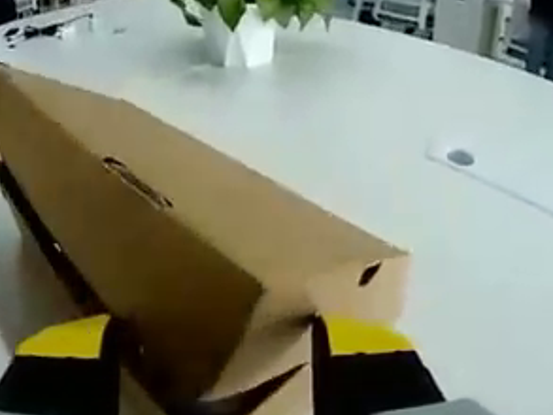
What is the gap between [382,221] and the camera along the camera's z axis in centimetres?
38.6

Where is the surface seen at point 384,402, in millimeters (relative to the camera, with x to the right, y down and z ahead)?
(23, 41, 73)

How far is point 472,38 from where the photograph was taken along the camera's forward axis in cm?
258.8

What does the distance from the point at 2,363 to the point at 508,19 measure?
10.948 ft

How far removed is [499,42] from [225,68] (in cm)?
284.1

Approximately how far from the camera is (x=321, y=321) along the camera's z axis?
0.109 metres

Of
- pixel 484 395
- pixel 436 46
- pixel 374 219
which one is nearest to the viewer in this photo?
pixel 484 395

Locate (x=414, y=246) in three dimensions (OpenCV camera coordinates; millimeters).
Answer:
(130, 39, 360)

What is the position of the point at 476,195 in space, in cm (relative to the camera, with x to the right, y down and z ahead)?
(23.5, -0.6, 42.5)

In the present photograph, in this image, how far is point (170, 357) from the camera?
0.103 metres

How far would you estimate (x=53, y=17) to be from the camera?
47.10 inches

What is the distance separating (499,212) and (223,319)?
40.3 centimetres

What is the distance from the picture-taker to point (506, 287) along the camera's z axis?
315 millimetres

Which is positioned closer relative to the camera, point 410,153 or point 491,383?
point 491,383

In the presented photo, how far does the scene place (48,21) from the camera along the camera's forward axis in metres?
1.148

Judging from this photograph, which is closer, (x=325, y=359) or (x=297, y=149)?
(x=325, y=359)

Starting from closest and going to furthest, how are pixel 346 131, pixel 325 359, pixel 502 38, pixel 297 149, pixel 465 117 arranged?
pixel 325 359
pixel 297 149
pixel 346 131
pixel 465 117
pixel 502 38

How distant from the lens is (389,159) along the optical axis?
18.85 inches

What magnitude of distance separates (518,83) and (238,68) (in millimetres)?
627

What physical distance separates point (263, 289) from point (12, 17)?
294.4 cm

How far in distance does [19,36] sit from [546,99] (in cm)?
147.8

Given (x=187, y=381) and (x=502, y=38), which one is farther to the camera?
(x=502, y=38)

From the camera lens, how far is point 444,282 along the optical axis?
1.067 feet
